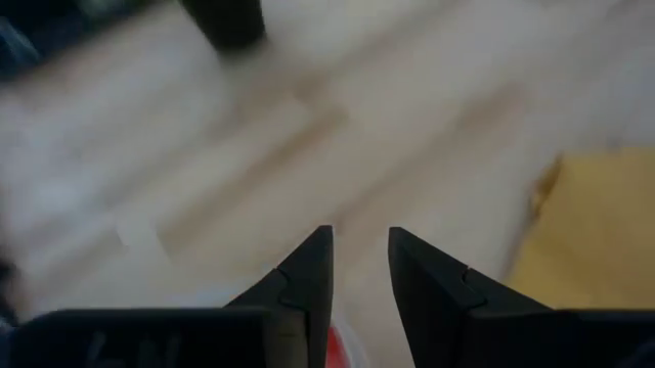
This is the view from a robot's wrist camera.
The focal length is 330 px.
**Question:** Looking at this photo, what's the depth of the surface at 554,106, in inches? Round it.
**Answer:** 11

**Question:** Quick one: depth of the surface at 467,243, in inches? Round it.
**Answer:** 10

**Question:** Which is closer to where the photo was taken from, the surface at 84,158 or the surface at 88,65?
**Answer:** surface at 84,158

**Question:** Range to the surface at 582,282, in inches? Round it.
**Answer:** 8

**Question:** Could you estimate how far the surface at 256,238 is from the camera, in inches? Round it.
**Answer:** 10

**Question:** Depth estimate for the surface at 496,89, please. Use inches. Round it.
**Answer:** 12

